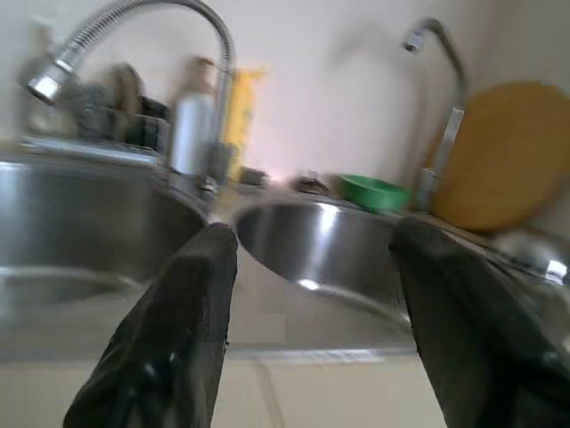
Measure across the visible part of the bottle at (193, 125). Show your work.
Real span ≈ 18.7 cm
Edges: (189, 173), (200, 57)
Span in pixels = √((200 - 189)² + (173 - 57)²) = 117 px
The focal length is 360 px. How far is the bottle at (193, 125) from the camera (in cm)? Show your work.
Distance = focal length × real span / span in pixels = 360 × 18.7 / 117 = 57.5 cm
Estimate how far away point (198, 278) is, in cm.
6.7
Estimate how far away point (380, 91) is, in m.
0.755
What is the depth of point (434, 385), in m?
0.077
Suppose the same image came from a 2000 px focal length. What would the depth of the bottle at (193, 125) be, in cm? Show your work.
Distance = focal length × real span / span in pixels = 2000 × 18.7 / 117 = 319.7 cm
